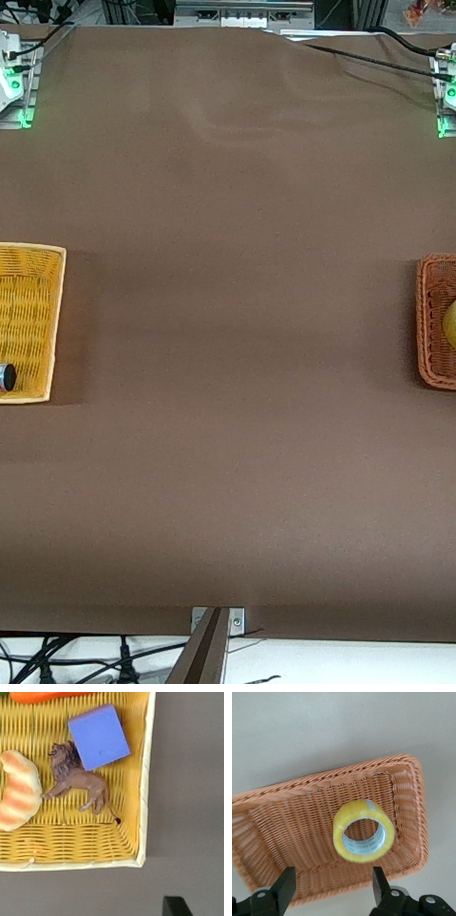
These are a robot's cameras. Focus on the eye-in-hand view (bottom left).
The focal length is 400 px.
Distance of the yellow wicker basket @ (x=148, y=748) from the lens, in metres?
0.477
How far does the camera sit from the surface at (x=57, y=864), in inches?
20.6
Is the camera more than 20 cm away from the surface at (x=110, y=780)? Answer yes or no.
yes
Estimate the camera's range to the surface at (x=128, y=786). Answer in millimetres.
529
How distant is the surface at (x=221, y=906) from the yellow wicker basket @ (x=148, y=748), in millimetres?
298
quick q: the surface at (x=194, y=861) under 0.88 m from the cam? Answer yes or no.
yes
